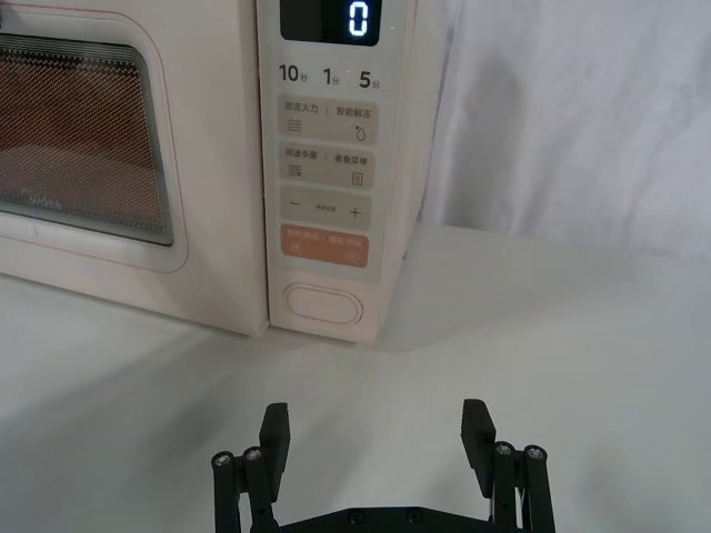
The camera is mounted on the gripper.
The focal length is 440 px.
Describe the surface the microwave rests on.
It rests on a plain, smooth white surface.

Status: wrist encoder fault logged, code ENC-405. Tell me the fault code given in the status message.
The fault code is ENC-405.

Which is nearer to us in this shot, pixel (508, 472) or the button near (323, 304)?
pixel (508, 472)

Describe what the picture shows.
A black two-fingered gripper is in front of a pale microwave with a lit digital display and a control panel.

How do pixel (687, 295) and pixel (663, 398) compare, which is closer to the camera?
pixel (663, 398)

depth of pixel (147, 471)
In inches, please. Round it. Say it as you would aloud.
nine inches

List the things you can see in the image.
microwave, black gripper, white tabletop, white curtain

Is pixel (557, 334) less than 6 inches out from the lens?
no

